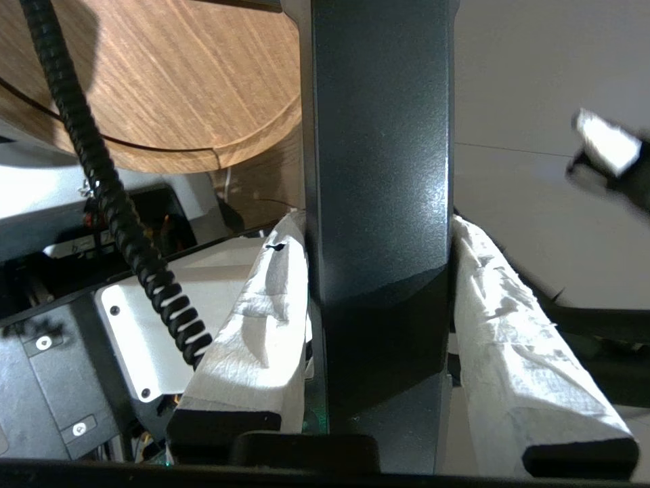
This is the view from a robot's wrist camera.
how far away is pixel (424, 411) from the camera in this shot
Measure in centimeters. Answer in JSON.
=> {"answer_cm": 13.2}
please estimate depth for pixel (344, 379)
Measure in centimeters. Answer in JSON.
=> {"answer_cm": 12.6}
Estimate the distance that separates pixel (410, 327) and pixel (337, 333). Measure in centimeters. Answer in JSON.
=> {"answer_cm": 2.1}
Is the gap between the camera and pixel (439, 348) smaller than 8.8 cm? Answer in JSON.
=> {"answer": false}
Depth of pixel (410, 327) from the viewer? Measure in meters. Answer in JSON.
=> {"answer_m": 0.125}
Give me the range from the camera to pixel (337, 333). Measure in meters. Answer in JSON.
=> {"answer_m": 0.122}
